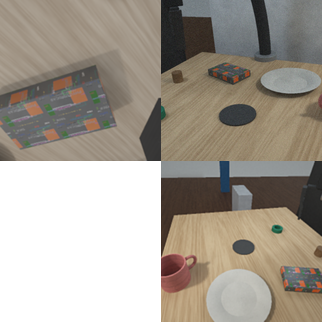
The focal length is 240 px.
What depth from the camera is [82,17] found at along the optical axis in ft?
0.72

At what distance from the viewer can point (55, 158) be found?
0.37 meters

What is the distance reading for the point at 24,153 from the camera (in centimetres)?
35.7

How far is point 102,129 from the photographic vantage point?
0.29 metres

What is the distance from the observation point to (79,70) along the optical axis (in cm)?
25.9

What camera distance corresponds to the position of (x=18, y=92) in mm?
264

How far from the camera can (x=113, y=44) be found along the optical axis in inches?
9.61

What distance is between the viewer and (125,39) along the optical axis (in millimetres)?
242

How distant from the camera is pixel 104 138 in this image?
0.35m
